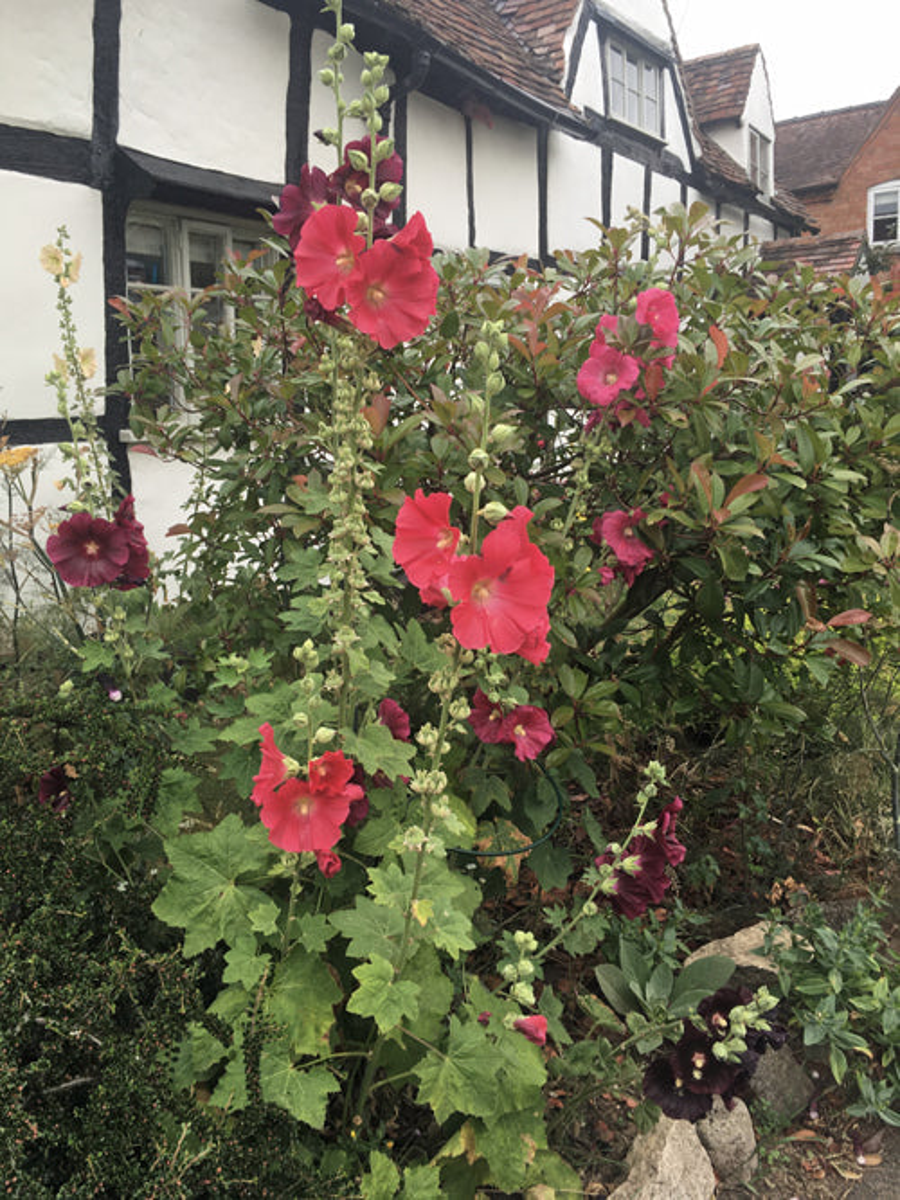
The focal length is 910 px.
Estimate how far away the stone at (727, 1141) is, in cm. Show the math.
Endpoints: (715, 1098), (744, 1183)
True size ~ 18.7 cm
Apparent size = sqrt((744 - 715)**2 + (1183 - 1098)**2) = 90 px
Distance = focal length * true size / apparent size = 910 * 18.7 / 90 = 189.1 cm
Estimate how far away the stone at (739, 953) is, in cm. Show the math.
Endpoints: (692, 953), (776, 975)
True size ~ 20.7 cm
Apparent size = sqrt((776 - 692)**2 + (975 - 953)**2) = 87 px
Distance = focal length * true size / apparent size = 910 * 20.7 / 87 = 216.5 cm
